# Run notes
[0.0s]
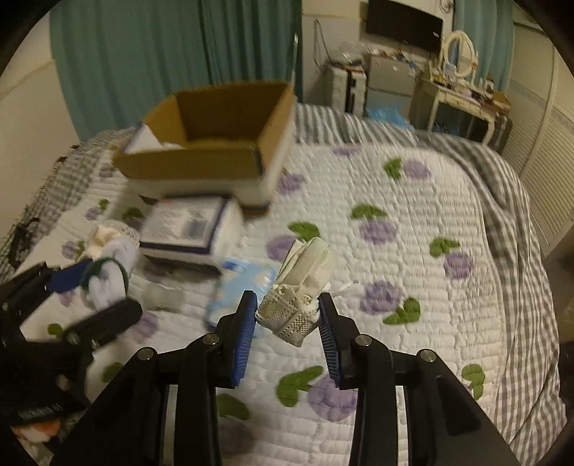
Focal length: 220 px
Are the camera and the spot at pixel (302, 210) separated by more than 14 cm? Yes
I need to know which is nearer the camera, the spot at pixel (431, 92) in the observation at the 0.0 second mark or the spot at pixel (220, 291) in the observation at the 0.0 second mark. The spot at pixel (220, 291) in the observation at the 0.0 second mark
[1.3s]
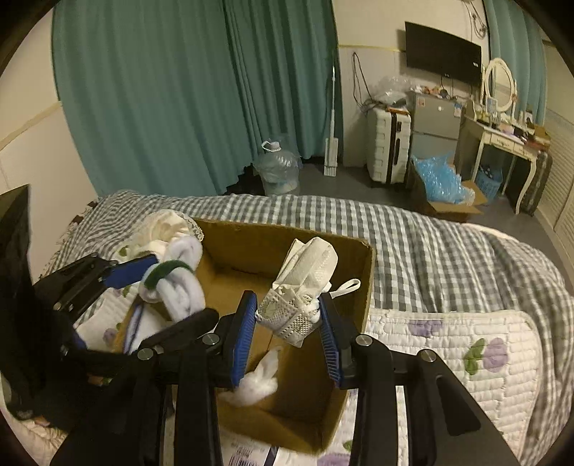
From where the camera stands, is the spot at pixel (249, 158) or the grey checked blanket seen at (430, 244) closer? The grey checked blanket seen at (430, 244)
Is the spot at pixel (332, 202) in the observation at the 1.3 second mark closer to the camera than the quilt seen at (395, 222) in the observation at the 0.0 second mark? No
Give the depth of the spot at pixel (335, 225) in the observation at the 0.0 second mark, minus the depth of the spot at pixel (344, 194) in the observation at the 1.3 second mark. -135.8 cm
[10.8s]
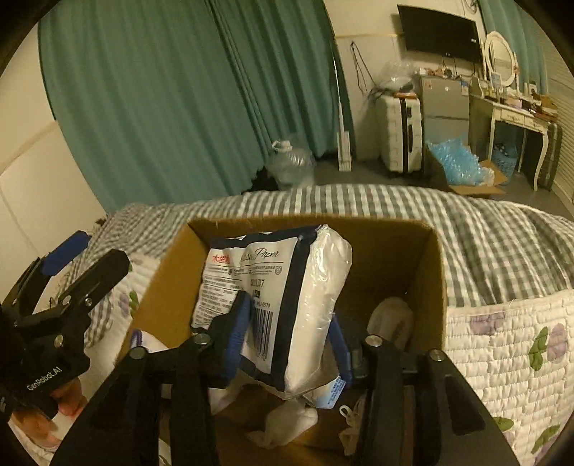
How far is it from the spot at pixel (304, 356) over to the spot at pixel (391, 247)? Around 10.7 cm
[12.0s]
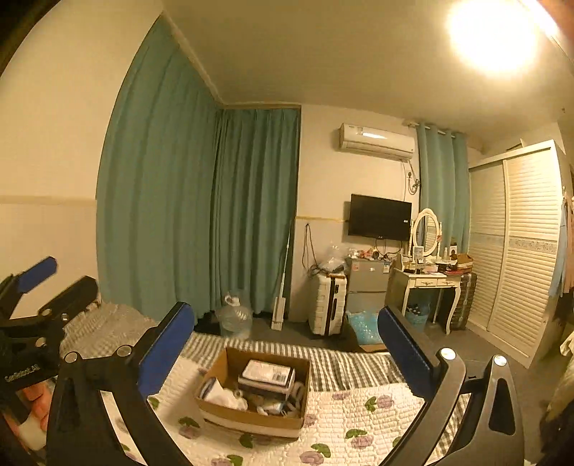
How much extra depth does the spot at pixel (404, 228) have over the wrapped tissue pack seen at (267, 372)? Around 170.3 cm
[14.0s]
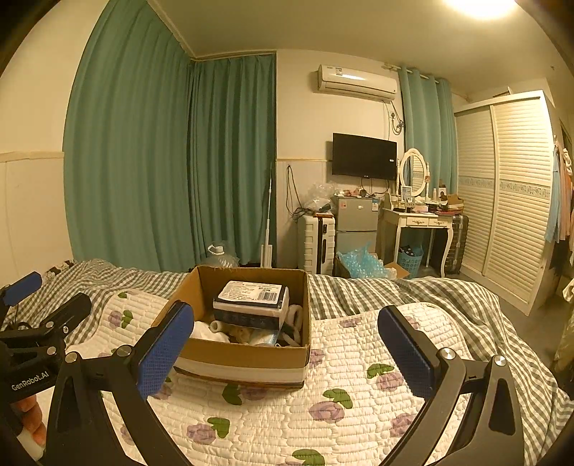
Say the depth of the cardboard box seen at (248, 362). Around 24.4 cm
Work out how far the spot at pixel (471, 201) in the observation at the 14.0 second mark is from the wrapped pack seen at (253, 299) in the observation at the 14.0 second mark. Around 268.9 cm
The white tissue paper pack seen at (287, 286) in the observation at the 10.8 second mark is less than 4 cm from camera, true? No
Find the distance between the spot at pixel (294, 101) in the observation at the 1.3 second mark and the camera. Around 167.0 cm
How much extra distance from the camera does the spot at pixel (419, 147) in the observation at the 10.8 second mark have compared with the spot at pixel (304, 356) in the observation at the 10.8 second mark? Around 115.4 cm
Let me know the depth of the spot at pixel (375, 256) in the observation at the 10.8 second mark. Around 16.5 cm
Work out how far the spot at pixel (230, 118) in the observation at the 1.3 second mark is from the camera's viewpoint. Around 159.6 cm
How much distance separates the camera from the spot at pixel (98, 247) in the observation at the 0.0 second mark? Around 13.1 cm
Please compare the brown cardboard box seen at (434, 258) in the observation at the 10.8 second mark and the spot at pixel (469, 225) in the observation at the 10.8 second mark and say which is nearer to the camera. The brown cardboard box seen at (434, 258) in the observation at the 10.8 second mark
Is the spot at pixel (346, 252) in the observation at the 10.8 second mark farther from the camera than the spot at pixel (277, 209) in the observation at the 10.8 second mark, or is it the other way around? The spot at pixel (277, 209) in the observation at the 10.8 second mark
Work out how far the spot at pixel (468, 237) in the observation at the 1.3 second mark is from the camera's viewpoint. Around 31.6 cm
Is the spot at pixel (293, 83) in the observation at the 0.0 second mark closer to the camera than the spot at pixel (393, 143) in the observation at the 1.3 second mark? No
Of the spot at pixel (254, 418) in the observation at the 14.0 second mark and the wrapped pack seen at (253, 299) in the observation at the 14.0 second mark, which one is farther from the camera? The wrapped pack seen at (253, 299) in the observation at the 14.0 second mark
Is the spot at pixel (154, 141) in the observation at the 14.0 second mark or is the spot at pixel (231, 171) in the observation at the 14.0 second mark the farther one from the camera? The spot at pixel (231, 171) in the observation at the 14.0 second mark
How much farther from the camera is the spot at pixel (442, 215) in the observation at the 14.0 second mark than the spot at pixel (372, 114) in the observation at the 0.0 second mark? 51.2 cm
